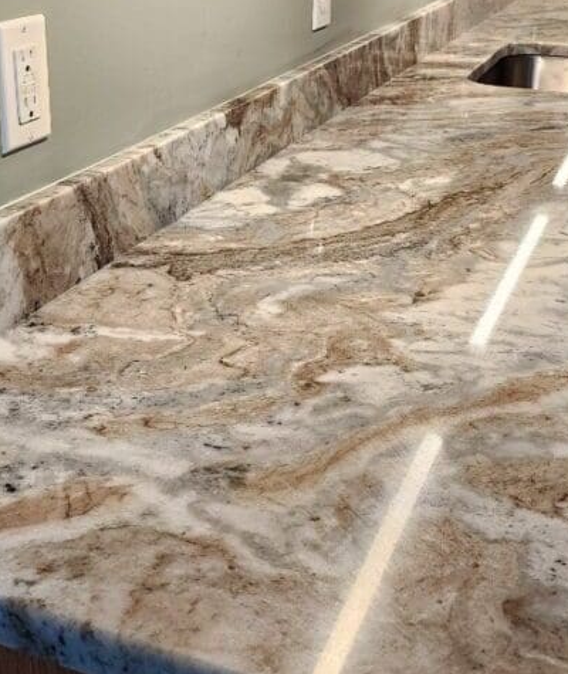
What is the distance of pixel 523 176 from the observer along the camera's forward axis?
1330 millimetres

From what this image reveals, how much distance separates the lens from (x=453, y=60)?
210 centimetres

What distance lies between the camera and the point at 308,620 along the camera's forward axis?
544 mm

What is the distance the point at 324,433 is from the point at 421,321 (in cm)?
22

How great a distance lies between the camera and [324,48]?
164 centimetres

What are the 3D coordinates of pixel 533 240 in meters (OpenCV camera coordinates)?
(0.26, -0.10, 1.10)

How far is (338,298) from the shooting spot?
94 centimetres

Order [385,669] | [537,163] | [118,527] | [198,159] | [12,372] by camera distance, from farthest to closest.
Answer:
[537,163] → [198,159] → [12,372] → [118,527] → [385,669]

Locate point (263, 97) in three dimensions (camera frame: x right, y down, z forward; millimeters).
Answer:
(-26, -302, 1334)

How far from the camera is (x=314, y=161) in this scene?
1372mm

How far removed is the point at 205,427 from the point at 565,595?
0.26m

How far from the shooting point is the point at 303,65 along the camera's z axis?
153cm

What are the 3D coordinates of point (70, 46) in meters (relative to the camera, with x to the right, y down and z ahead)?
(-0.19, -0.26, 0.94)

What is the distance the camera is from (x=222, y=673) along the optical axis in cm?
51

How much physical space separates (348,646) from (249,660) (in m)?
0.05

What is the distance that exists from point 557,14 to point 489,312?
7.07 feet

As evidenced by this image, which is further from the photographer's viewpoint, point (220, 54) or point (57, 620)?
point (220, 54)

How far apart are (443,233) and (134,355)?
1.40 ft

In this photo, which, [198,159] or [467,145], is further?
[467,145]

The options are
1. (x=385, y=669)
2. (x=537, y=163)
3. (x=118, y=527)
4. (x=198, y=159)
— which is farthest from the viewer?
(x=537, y=163)

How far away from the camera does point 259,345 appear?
85 cm

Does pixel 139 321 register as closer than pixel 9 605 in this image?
No

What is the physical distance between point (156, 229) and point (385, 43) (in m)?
0.92
